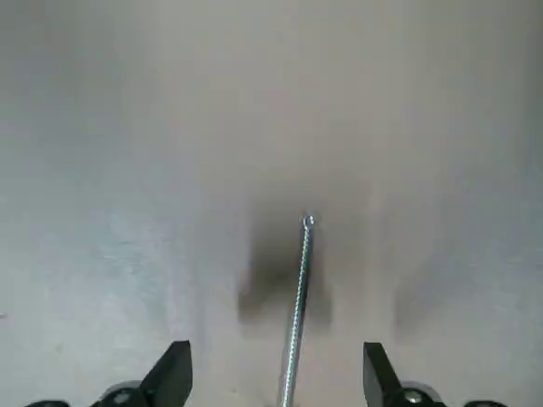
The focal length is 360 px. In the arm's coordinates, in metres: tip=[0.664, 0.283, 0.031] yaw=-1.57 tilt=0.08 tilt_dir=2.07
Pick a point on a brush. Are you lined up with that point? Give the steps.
Brush: at (298, 318)
Going straight down, the gripper lands at: (285, 328)
Error right in the image ≈ 0.007 m
Error up in the image ≈ 0.006 m
Image right, in the arm's axes = (cos(yaw), sin(yaw)) = (cos(-1.57), sin(-1.57)) = (0.001, -1.000)
Image up, in the arm's axes = (-sin(yaw), cos(yaw)) = (1.000, 0.001)
Move = error right × image right + error up × image up = 0.007 × (0.001, -1.000) + 0.006 × (1.000, 0.001) = (0.006, -0.007) m
Target = tip + move = (0.664, 0.283) + (0.006, -0.007) = (0.670, 0.276) m
Distance to move = √(0.006² + (-0.007)²) = 0.009 m
Lined up (within 0.02 m)? 0.009 < 0.02, so yes
